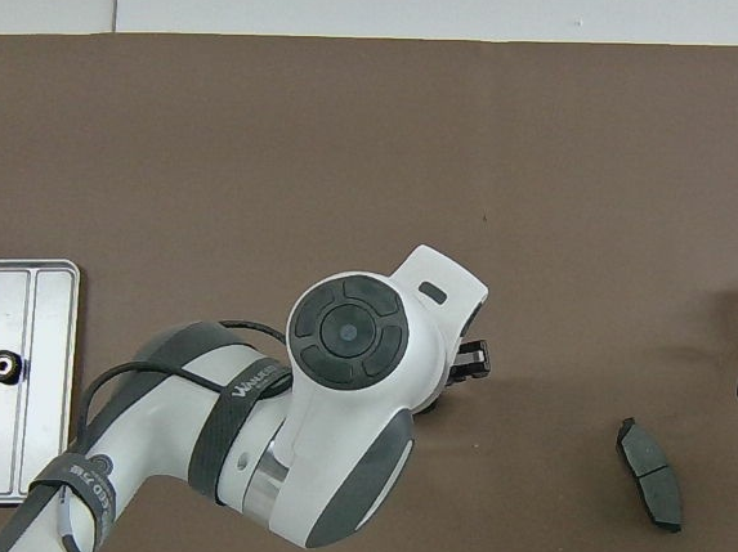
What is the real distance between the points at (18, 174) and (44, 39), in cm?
15.2
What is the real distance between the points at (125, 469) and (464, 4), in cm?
65.0
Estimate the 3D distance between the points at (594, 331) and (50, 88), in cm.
62.2
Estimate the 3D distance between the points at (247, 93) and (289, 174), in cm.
10.3
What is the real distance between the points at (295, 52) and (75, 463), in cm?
58.7
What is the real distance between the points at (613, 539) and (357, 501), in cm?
37.8
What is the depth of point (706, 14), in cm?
94.0
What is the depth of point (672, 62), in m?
0.930
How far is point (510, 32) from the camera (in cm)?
93.3
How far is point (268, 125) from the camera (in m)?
0.915
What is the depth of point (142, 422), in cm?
53.2
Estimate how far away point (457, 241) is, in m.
0.897
